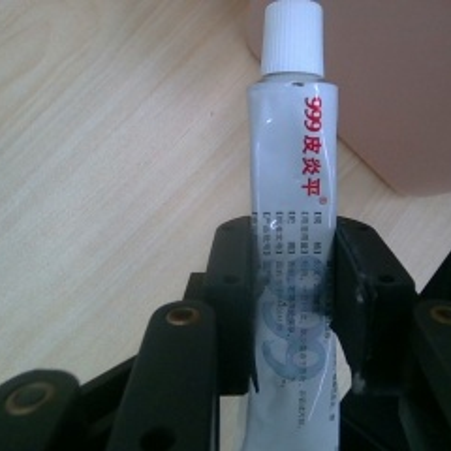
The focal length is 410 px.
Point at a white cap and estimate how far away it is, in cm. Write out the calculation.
Position in the image: (292, 36)
Endpoints: (262, 38), (322, 38)
Apparent span = 322 − 262 = 60 px
Physical span ≈ 1.4 cm
Distance = focal length × physical span ÷ apparent span = 410 × 1.4 ÷ 60 = 9.6 cm
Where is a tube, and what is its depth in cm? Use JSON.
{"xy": [294, 254], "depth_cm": 9.7}
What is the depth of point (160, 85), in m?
0.218
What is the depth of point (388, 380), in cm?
7.9
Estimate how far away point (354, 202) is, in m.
0.242
